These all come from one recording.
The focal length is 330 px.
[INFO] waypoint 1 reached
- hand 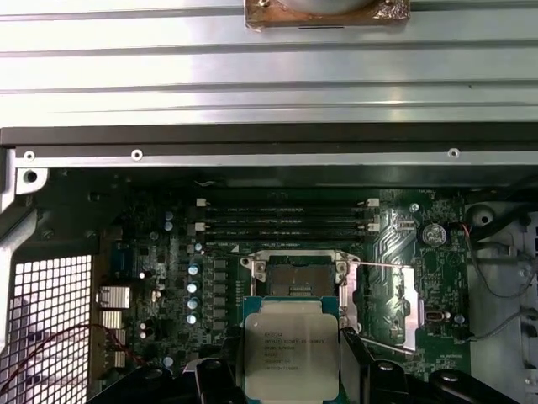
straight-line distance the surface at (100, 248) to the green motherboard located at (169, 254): 0.055 m
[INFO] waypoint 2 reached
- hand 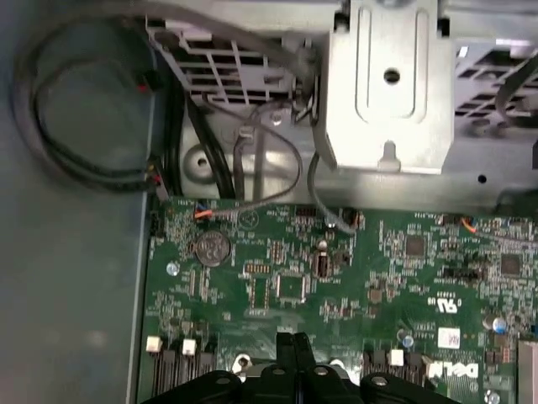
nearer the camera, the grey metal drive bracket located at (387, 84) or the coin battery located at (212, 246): the grey metal drive bracket
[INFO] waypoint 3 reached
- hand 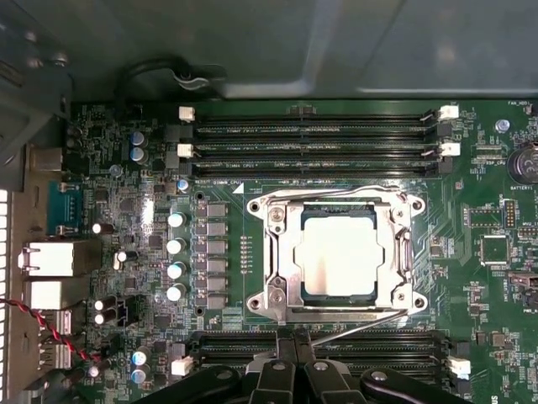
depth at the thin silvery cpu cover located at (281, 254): 0.187 m
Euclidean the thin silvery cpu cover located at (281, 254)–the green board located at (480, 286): 0.117 m
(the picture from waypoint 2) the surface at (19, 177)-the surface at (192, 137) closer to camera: the surface at (19, 177)
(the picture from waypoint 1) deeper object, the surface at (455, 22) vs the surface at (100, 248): the surface at (455, 22)
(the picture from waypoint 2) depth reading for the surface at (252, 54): 0.150 m
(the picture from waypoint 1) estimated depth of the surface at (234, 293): 0.287 m
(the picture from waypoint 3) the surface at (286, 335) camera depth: 0.148 m
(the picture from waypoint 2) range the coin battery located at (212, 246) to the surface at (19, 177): 0.110 m
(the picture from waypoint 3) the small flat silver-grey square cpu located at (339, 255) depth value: 0.184 m
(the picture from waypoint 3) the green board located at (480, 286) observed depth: 0.190 m
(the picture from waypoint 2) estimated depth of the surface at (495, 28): 0.128 m
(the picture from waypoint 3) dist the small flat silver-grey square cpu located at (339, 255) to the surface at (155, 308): 0.110 m
